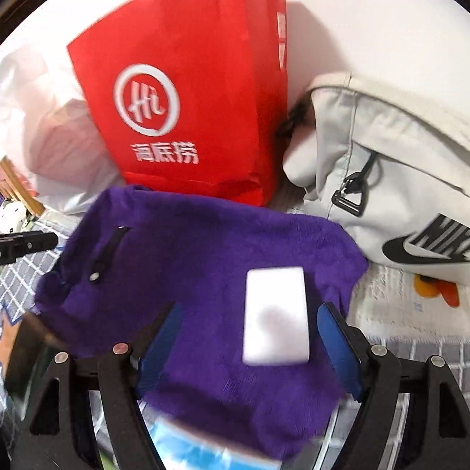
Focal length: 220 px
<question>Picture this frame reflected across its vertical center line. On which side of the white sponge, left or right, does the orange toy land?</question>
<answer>left</answer>
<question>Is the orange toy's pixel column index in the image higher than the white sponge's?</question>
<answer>yes</answer>
